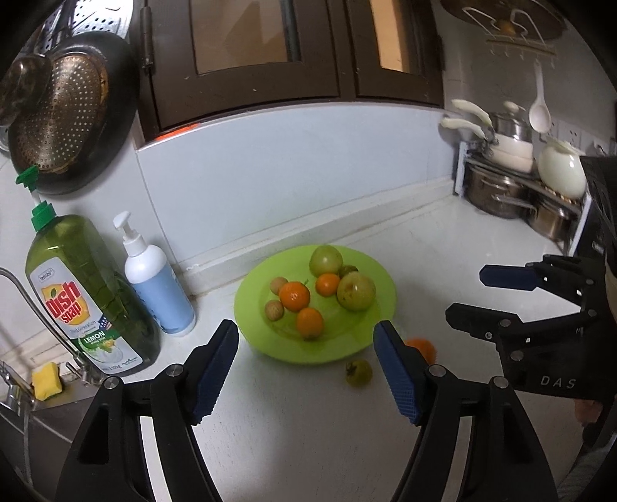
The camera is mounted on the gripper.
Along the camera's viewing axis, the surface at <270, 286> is 33 cm out.
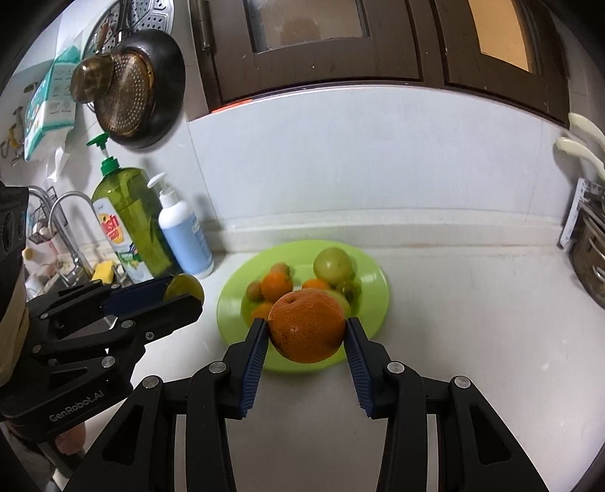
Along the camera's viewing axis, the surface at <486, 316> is 23 cm out.
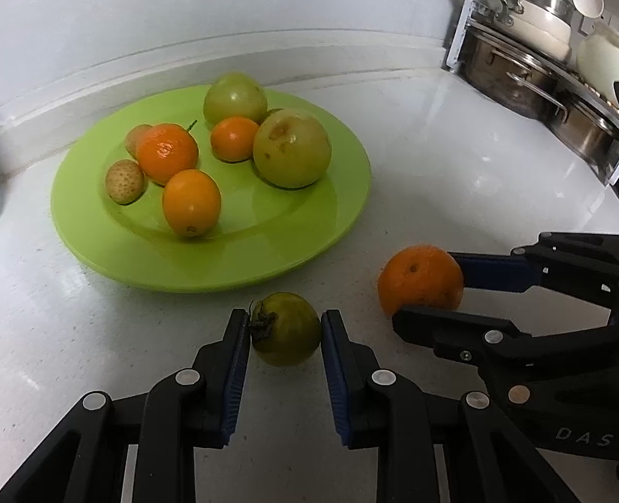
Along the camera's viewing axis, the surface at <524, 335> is 9 cm out.
